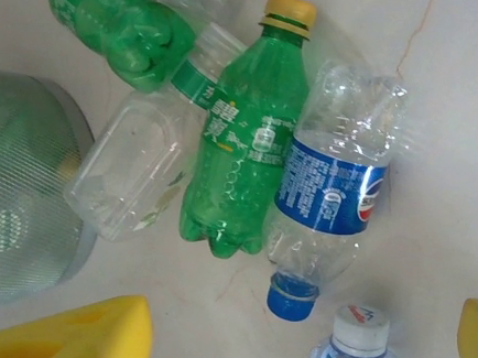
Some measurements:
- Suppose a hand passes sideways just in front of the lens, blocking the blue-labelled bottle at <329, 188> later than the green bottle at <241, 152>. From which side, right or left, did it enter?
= left
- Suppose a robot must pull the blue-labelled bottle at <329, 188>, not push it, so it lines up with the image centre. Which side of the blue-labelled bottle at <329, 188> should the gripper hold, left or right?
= left
